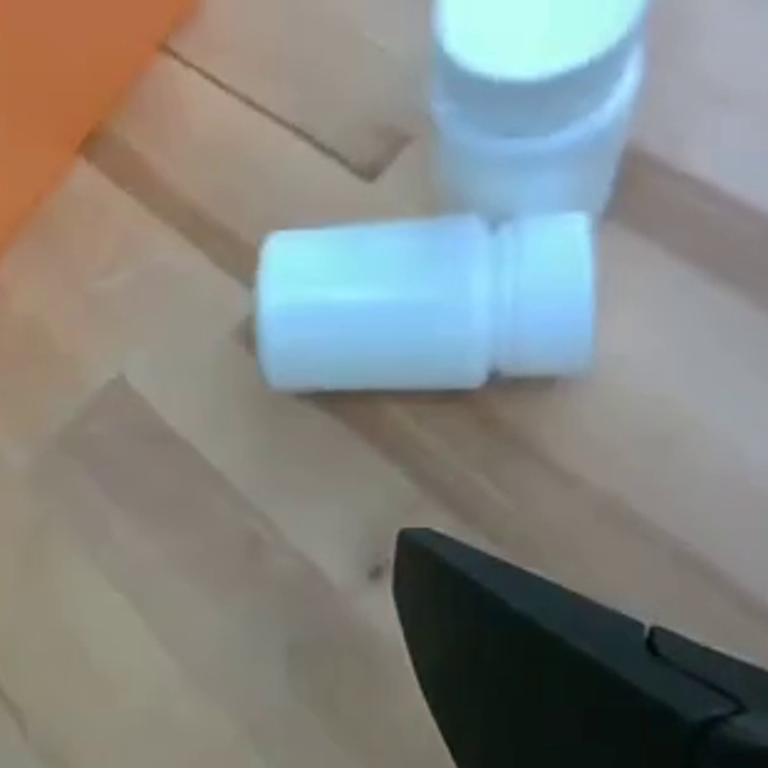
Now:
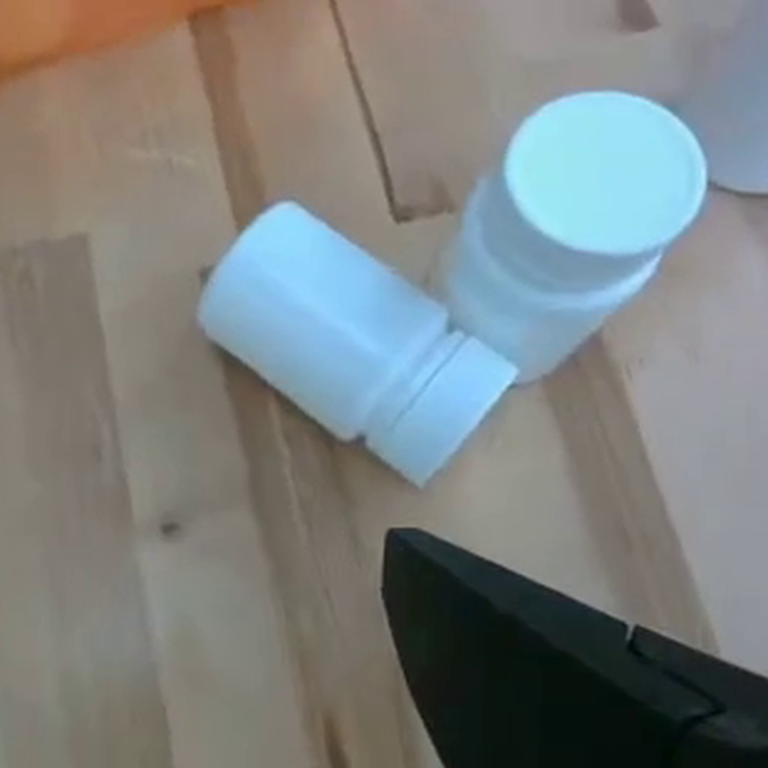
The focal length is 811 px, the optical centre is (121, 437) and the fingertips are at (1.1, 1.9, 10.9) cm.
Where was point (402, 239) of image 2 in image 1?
[387, 191]
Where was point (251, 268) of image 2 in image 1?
[286, 306]
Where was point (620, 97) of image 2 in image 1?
out of view
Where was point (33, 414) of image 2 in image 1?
[181, 555]
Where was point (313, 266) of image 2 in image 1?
[335, 265]
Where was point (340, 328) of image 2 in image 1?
[399, 297]
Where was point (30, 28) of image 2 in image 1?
out of view
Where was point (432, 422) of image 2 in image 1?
[550, 308]
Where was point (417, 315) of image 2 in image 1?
[459, 234]
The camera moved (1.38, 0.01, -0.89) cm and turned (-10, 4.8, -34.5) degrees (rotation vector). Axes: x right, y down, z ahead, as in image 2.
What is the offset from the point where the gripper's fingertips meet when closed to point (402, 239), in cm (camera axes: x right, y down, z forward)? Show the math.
In image 1: (387, 191)
Lens distortion: small
Without the rotation = (387, 191) rotated by (10, -4.8, 34.5) degrees = (463, 230)
Shift in x = 463 - 402 = 61 px
Pixels from centre = 463 - 121 = 342 px
Depth = (focal length · move right - pixels from centre · move ahead) / shift = (811 · 1.38 - 342 · (-0.89)) / 61 = (1119.18 - (-304.38)) / 61 = 1423.56 / 61 = 23.3 cm
Right of the camera = (x - centre x) · depth / focal length = (402 - 121) · 23.3 / 811 = 8.1 cm
Down from the camera = (y - centre y) · depth / focal length = (239 - 437) · 23.3 / 811 = -5.7 cm
Offset = (right, down, depth) - fingertips = (8.1, -5.7, 23.3) - (1.1, 1.9, 10.9) = (7.0, -7.6, 12.4) cm
Between the fingers? no
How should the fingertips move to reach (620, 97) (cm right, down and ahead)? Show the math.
In image 1: out of view, so can't triangulate
Estimated depth ≈ 15.6 cm
Right of the camera = (x - centre x) · depth / focal length = (620 - 121) · 15.6 / 811 = 9.6 cm
Down from the camera = (y - centre y) · depth / focal length = (97 - 437) · 15.6 / 811 = -6.5 cm
Offset = (right, down, depth) - fingertips = (9.6, -6.5, 15.6) - (1.1, 1.9, 10.9) = (8.5, -8.4, 4.7) cm
Between the fingers? no
